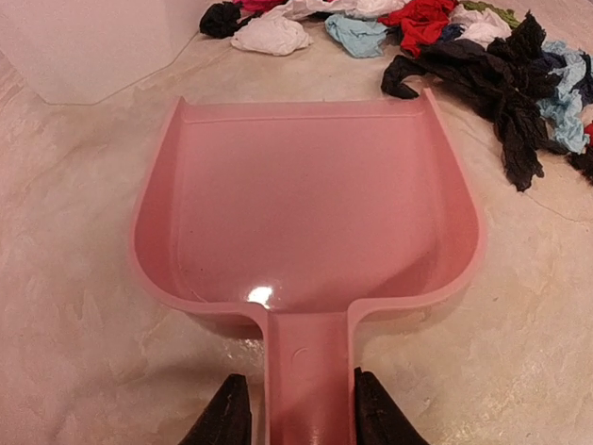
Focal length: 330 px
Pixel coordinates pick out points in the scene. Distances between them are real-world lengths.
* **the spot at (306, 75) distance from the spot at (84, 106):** 16.2 cm.
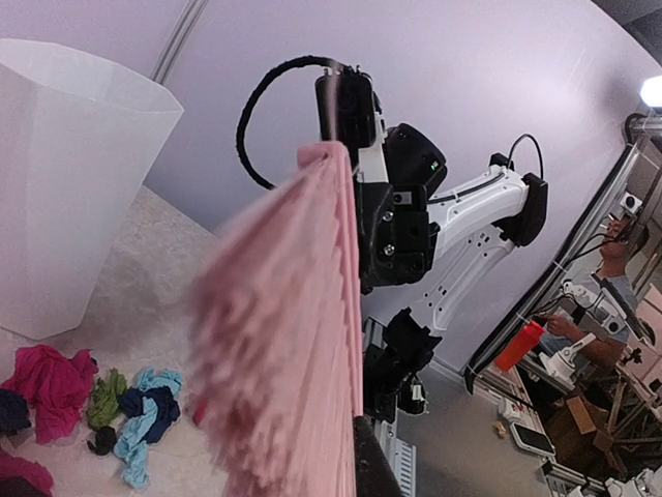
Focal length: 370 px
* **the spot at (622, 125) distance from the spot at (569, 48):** 21.1 cm.
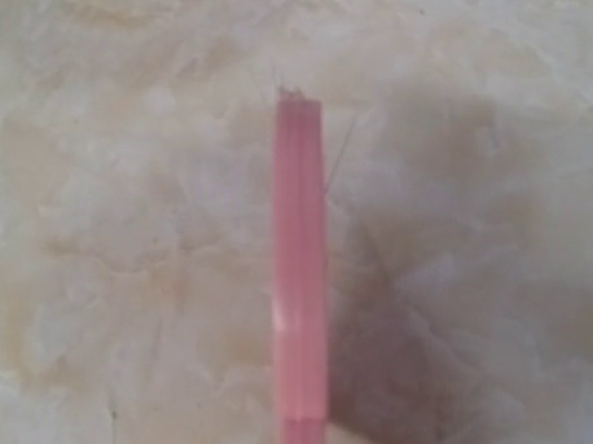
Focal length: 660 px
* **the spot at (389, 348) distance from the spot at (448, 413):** 3.2 cm.
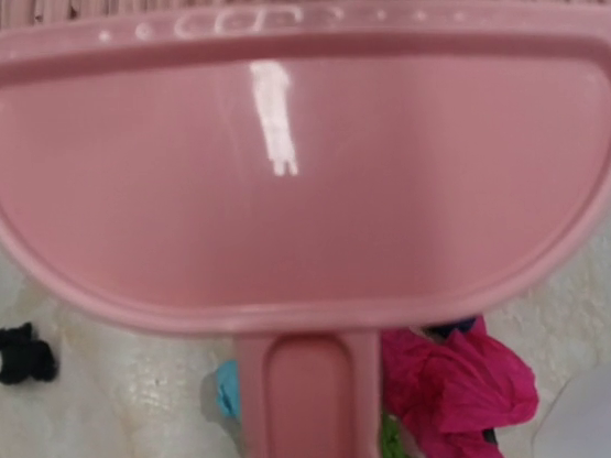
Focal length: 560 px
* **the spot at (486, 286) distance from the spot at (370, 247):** 2.0 cm.
